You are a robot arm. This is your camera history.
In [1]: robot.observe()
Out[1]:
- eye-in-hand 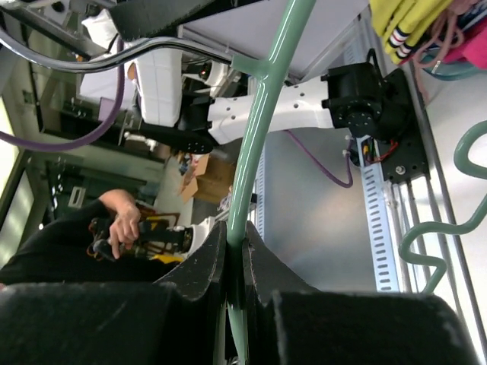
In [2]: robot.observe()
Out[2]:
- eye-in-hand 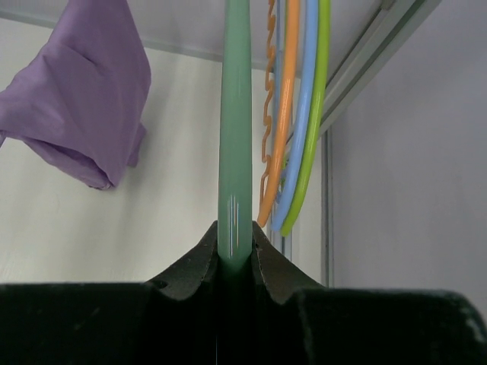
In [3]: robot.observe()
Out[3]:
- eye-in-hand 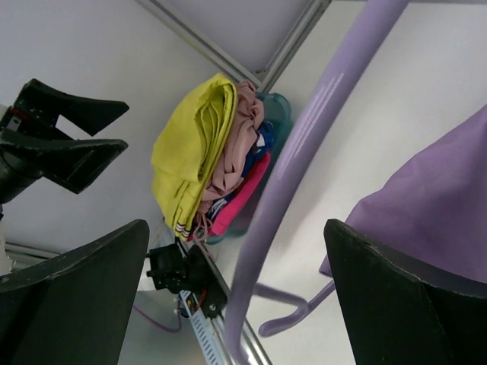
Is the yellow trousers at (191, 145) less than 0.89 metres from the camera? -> Yes
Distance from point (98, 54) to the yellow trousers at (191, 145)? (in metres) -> That's roughly 0.312 metres.
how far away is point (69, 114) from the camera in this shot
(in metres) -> That's 0.405 metres.
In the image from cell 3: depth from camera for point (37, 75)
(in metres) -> Looks like 0.626 metres.
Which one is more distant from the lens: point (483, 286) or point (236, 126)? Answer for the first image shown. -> Point (236, 126) lies farther out.
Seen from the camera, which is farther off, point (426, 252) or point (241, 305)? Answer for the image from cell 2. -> Looks like point (426, 252).
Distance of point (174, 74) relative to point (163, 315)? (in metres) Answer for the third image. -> Somewhere around 0.622 metres.
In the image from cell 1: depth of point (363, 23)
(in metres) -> Point (363, 23) sits about 0.622 metres away.
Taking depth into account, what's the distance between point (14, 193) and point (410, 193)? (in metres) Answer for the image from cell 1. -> approx 4.852 metres
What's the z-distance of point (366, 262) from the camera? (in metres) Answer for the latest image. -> It's 0.103 metres away.
